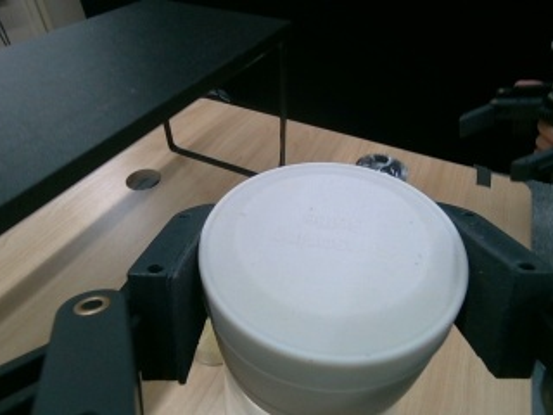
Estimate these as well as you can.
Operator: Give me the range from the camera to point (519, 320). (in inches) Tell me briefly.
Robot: The distance from the camera to point (519, 320) is 2.9 in.
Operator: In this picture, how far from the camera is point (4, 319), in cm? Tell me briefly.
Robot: The camera is separated from point (4, 319) by 43.2 cm.
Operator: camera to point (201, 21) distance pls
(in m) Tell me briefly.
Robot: The estimated depth of point (201, 21) from the camera is 0.452 m.
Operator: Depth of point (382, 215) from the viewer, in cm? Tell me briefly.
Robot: The range from the camera to point (382, 215) is 9.1 cm.
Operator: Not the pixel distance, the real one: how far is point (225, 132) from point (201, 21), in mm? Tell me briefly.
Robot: Point (225, 132) and point (201, 21) are 293 mm apart.
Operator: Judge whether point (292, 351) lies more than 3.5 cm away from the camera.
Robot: yes
